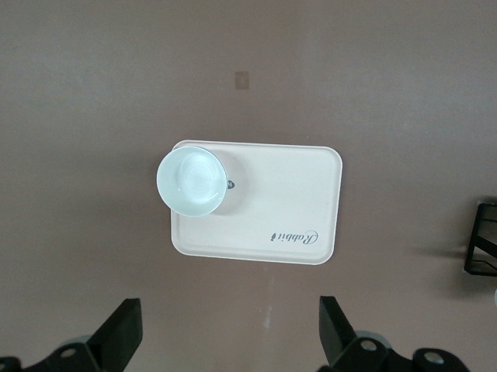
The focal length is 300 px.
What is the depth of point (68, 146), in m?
0.57
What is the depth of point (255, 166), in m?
0.55
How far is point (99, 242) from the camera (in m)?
0.61
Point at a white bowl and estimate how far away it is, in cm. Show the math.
Position in the image: (192, 177)
Edge pixels: (166, 155), (217, 206)
Size in the image = sqrt((217 - 166)^2 + (206 - 155)^2) = 72 px
Real size ≈ 12.2 cm
Distance = focal length * real size / size in the image = 300 * 12.2 / 72 = 50.8 cm
